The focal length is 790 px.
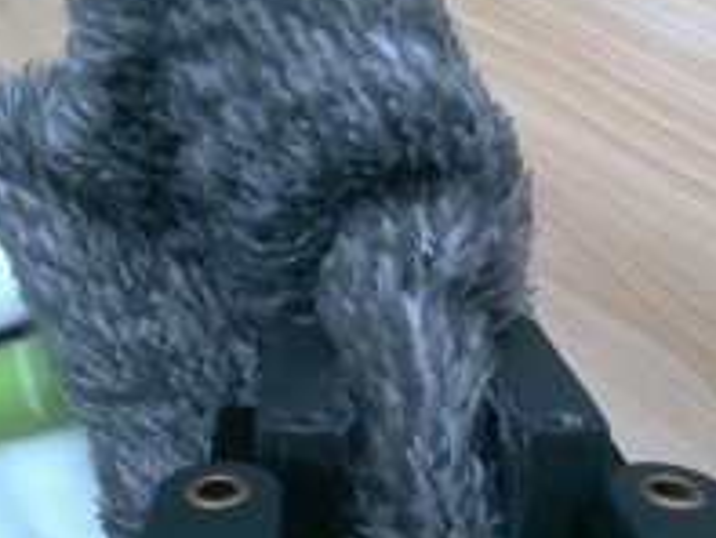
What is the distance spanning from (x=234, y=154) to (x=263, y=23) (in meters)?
0.016

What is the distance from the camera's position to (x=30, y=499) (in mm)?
151

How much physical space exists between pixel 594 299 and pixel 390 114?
0.183 meters

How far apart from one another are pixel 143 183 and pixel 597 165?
0.704 feet

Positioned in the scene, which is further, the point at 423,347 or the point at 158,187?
the point at 158,187

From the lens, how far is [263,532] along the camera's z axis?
64 millimetres

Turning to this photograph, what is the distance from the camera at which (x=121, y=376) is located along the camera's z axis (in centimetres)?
11.1

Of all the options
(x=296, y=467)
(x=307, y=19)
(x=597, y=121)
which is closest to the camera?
(x=296, y=467)

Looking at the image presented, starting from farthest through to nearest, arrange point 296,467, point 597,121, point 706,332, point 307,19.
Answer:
1. point 597,121
2. point 706,332
3. point 307,19
4. point 296,467

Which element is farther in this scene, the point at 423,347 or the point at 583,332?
the point at 583,332

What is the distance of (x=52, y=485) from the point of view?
0.504ft

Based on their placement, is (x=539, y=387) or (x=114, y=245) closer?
(x=539, y=387)

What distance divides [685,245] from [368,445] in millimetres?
213

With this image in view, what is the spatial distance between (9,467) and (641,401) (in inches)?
6.87

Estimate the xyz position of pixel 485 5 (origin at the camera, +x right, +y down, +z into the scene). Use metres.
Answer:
(0.055, -0.115, 0.355)

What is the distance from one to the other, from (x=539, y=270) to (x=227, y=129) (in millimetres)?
189

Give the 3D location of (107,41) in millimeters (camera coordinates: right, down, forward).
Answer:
(-33, -29, 104)

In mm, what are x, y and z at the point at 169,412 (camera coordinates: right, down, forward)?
(-27, 20, 110)

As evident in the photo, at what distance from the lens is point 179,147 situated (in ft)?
0.353

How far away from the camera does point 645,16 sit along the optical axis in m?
0.331

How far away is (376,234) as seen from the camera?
9.1 cm

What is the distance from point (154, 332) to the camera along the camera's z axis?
0.365 feet

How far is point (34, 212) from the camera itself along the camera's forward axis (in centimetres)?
11.4
